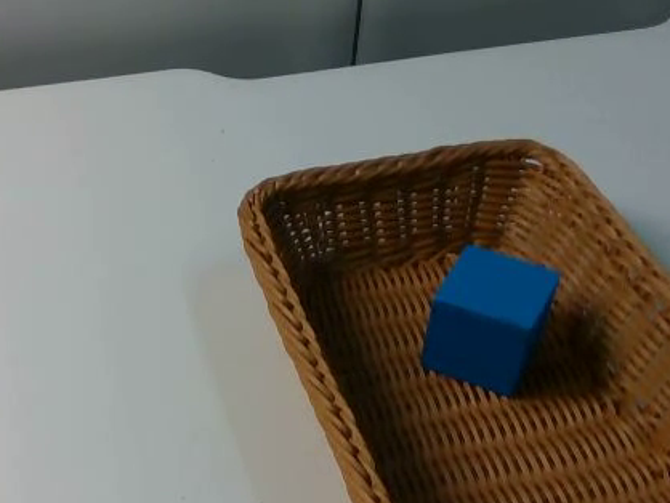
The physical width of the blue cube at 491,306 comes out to 2.1 inches.
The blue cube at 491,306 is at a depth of 19.6 inches.
